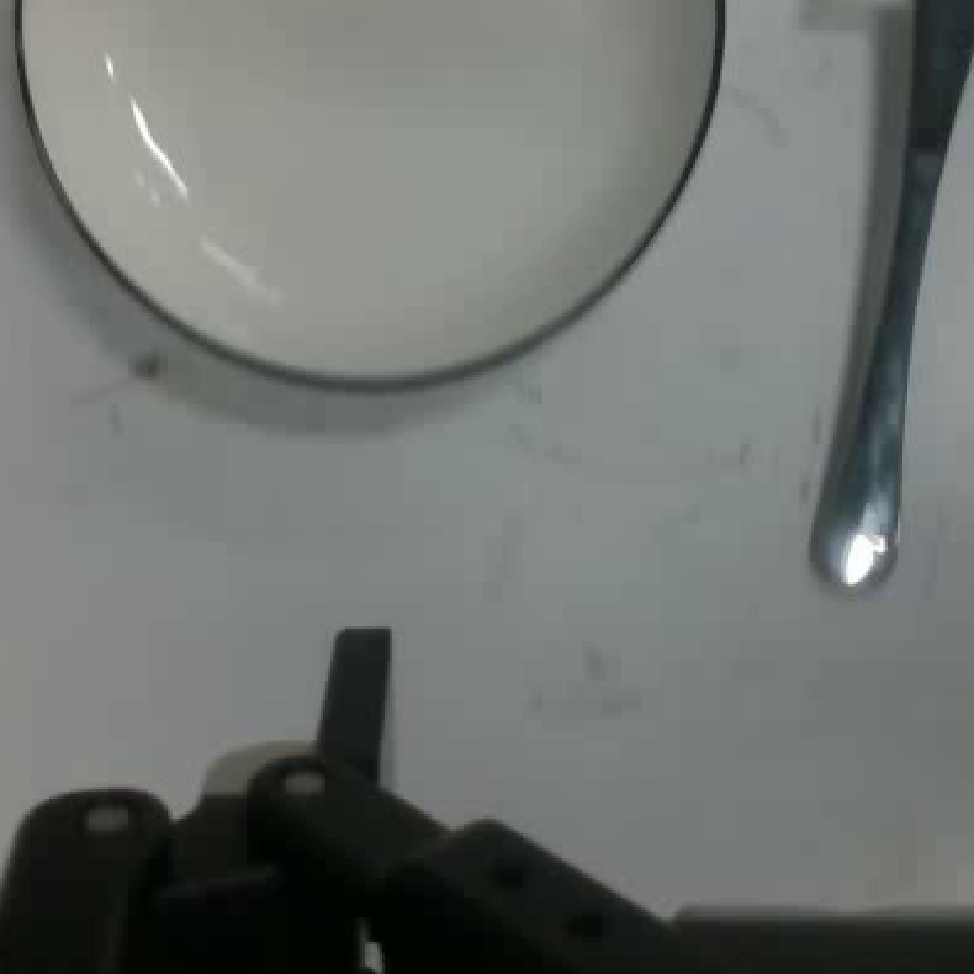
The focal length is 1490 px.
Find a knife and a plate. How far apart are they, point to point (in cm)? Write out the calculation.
Knife: at (920, 186), depth ≈ 41.3 cm
Plate: at (368, 87), depth ≈ 41.8 cm
Difference in the image plane ≈ 15.5 cm
Depth difference = 41.8 - 41.3 = 0.5 cm
Total distance = sqrt(difference in the image plane^2 + depth difference^2) = sqrt(15.5^2 + 0.5^2) = 15.5 cm
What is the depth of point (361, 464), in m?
0.433
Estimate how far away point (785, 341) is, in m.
0.424
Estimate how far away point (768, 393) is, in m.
0.426
